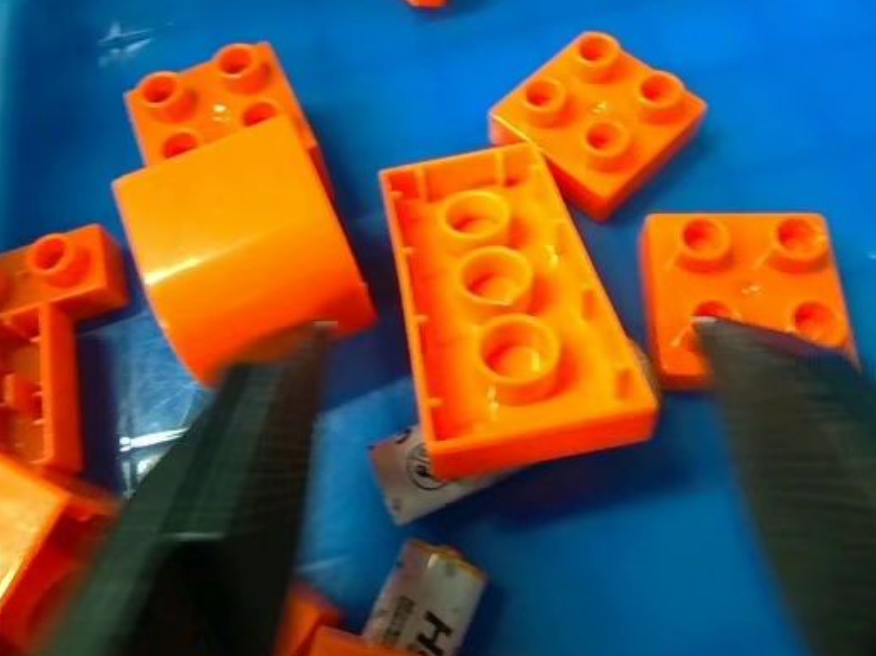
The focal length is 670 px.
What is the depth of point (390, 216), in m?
0.120
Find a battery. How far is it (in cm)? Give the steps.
Position in the image: (427, 601)
Endpoints: (384, 584), (469, 621)
Size in the image = √((469 − 384)² + (621 − 584)²) = 93 px
Actual size ≈ 1.4 cm
Depth = focal length × actual size ÷ size in the image = 670 × 1.4 ÷ 93 = 10.1 cm
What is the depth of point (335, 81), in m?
0.157
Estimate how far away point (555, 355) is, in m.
0.098
